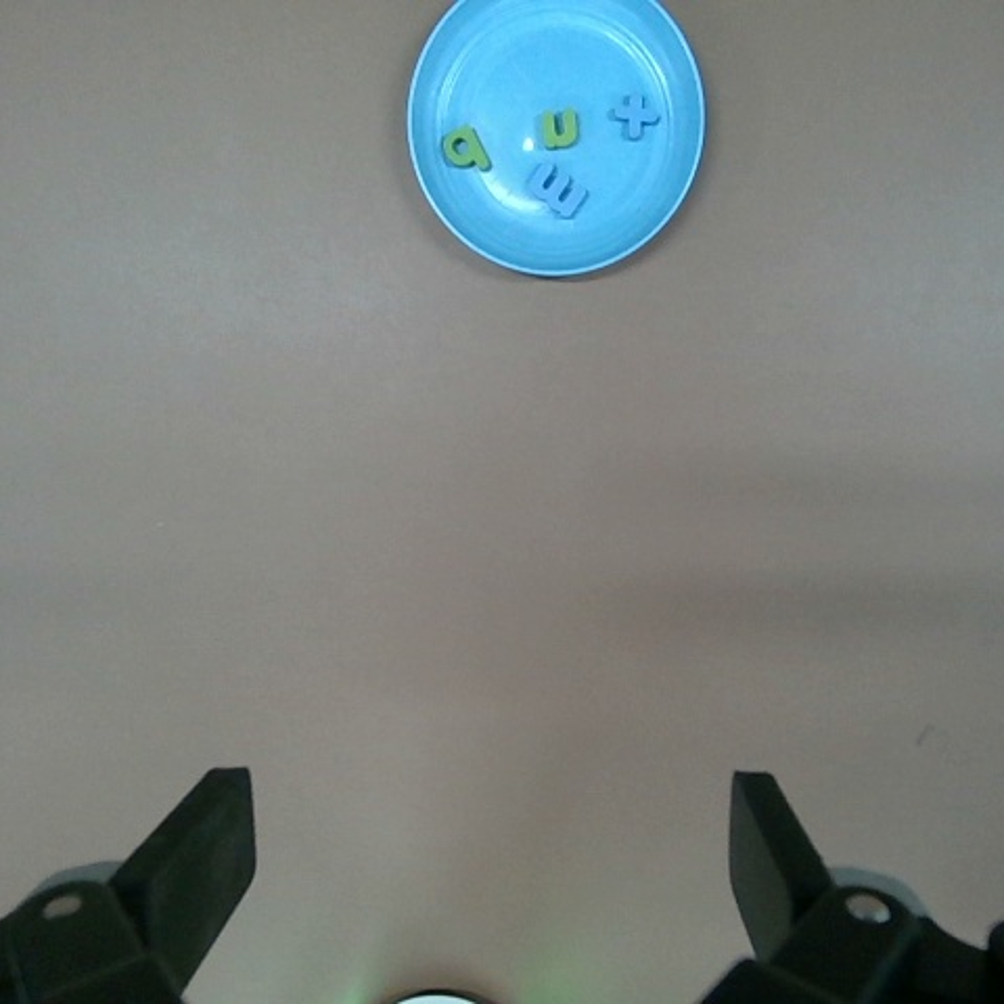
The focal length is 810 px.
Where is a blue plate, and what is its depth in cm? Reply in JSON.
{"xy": [557, 109], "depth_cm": 55.9}
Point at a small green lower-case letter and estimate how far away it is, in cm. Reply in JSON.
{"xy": [463, 147], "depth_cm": 55.7}
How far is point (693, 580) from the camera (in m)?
0.622
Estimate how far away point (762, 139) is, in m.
0.566
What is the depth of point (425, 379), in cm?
59.7
